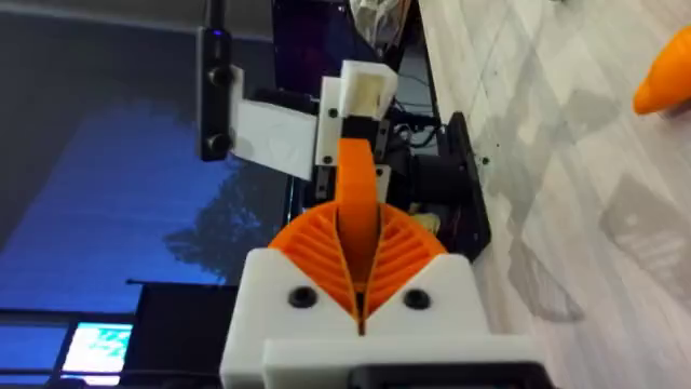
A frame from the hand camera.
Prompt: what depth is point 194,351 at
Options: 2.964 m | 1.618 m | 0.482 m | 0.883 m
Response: 1.618 m

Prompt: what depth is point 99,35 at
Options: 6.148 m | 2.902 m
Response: 2.902 m

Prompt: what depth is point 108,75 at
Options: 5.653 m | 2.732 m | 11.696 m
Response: 2.732 m

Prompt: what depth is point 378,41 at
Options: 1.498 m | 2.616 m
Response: 1.498 m

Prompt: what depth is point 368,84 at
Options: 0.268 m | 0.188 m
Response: 0.268 m

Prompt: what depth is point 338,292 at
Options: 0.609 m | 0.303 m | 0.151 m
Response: 0.151 m

